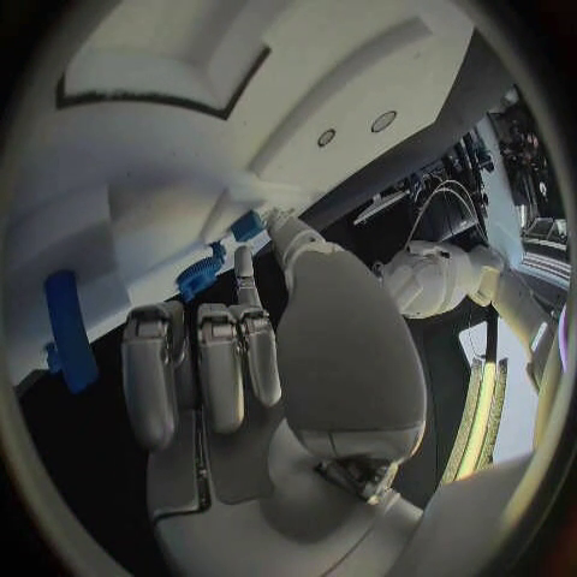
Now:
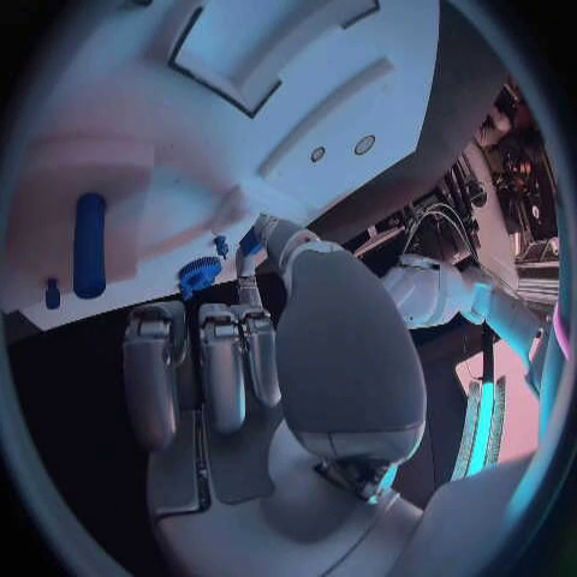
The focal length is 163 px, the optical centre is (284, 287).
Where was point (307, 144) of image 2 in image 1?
[311, 130]
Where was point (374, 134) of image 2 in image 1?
[396, 109]
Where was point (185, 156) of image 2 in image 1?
[151, 179]
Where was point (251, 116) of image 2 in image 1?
[225, 116]
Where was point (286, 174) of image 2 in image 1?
[287, 166]
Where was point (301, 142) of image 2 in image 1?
[305, 127]
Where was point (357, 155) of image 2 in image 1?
[373, 133]
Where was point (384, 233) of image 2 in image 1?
[388, 197]
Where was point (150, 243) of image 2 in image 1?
[138, 269]
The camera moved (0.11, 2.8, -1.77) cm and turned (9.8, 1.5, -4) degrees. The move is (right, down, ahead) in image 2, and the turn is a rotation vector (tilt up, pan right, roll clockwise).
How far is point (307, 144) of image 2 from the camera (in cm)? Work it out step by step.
Same point in image 1: (311, 130)
Lens distortion: too large to triangulate
Estimated depth ≈ 9.7 cm
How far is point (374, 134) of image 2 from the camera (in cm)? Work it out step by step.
Same point in image 1: (396, 109)
Lens distortion: too large to triangulate
Estimated depth ≈ 10.4 cm
